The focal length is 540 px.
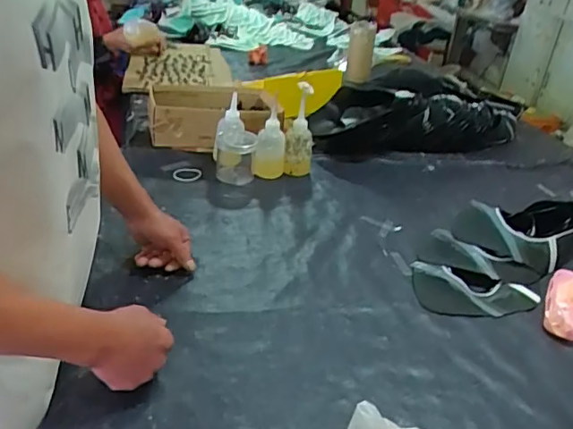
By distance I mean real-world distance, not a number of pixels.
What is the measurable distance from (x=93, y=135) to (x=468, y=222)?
0.66 meters

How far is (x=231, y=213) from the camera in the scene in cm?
99.6

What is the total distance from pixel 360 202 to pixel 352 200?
0.056 feet

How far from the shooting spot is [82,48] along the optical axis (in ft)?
1.85

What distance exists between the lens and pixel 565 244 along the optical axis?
96.5cm

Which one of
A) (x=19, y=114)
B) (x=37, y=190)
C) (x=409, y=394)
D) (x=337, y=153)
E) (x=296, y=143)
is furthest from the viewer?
(x=337, y=153)

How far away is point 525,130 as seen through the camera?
152.1 centimetres

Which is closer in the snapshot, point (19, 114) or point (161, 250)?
point (19, 114)

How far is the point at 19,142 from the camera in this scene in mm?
458

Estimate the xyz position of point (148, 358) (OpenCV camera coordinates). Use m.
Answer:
(-0.148, 0.155, 0.583)

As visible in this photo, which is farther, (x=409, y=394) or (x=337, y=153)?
(x=337, y=153)

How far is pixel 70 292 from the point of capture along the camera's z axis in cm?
58.5

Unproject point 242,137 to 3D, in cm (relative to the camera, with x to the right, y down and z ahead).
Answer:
(-9.3, -16.3, 114.4)

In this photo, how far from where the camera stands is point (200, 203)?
1031 mm

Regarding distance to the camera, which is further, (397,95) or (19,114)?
(397,95)

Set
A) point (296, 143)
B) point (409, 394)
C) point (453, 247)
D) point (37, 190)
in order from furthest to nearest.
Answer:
point (296, 143), point (453, 247), point (409, 394), point (37, 190)

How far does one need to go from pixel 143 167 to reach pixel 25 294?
2.245 feet

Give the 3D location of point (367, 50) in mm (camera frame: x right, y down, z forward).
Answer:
(270, -547, 1815)

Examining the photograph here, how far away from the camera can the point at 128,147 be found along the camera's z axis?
3.759ft

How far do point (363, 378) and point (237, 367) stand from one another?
159 mm

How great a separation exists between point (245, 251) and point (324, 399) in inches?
12.48

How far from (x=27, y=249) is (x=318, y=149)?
0.84 meters

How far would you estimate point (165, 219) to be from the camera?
82.7 cm
